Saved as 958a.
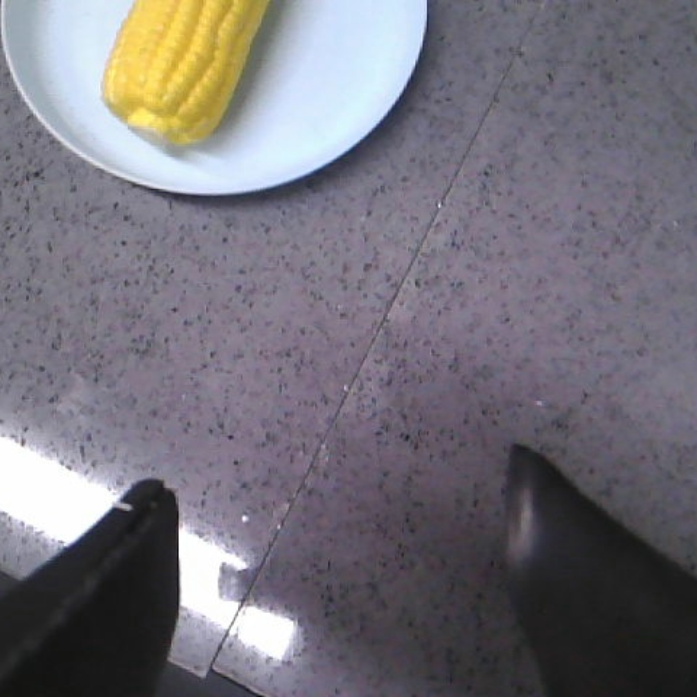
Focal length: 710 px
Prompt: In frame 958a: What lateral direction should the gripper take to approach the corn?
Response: left

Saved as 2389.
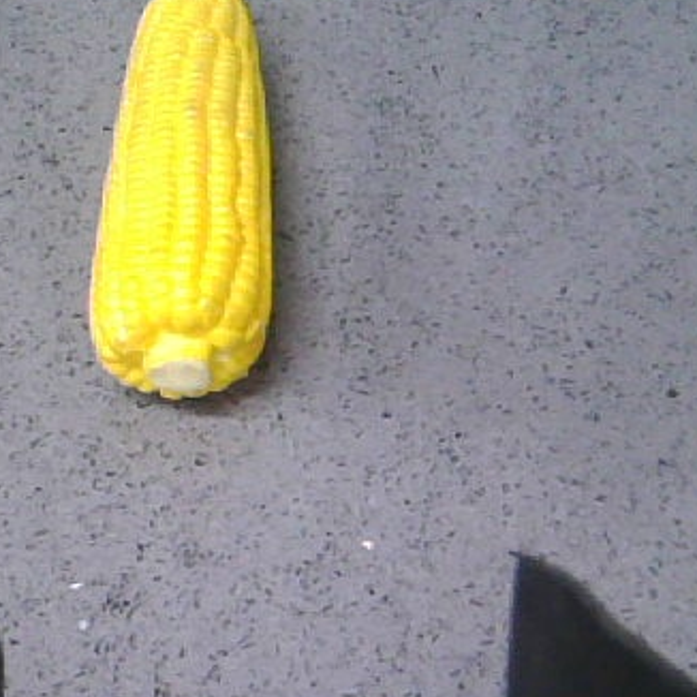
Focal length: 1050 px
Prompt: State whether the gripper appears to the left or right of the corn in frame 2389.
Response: right

